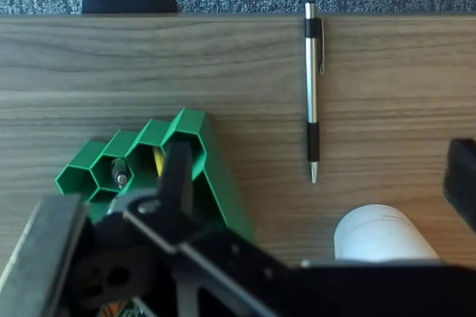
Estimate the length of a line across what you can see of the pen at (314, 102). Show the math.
Real span ≈ 12.3 cm
Opposite edges: (313, 3), (316, 180)
Span in pixels = √((316 - 313)² + (180 - 3)²) = 177 px
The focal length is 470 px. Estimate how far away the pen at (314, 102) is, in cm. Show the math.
Depth = focal length · real span / span in pixels = 470 · 12.3 / 177 = 32.7 cm
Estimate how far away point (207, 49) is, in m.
0.310
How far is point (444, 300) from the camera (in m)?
0.087
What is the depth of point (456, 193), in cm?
15.6
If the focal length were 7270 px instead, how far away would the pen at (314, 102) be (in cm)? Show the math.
Depth = focal length · real span / span in pixels = 7270 · 12.3 / 177 = 505.2 cm
